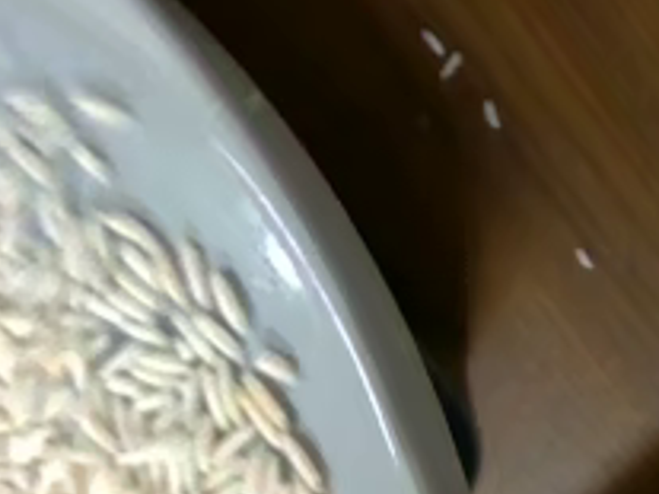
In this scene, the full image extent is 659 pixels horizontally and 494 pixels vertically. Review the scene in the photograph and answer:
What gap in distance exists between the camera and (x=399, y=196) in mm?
243

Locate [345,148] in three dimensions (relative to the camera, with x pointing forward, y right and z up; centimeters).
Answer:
(24.2, 0.5, 2.2)

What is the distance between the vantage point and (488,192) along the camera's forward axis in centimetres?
23.8

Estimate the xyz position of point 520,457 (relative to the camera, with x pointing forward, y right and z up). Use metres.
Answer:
(0.257, 0.049, -0.054)

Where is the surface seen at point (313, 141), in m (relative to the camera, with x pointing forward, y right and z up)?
(0.243, -0.003, 0.024)

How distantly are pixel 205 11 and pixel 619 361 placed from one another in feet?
0.410

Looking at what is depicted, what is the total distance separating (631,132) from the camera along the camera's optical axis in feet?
0.742

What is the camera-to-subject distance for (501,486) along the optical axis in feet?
0.857

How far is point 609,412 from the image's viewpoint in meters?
0.248

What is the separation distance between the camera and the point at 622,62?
222mm

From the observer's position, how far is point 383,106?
9.33 inches

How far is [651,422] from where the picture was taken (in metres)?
0.246

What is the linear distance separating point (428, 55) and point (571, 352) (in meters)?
0.078

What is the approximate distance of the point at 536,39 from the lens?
22.5cm
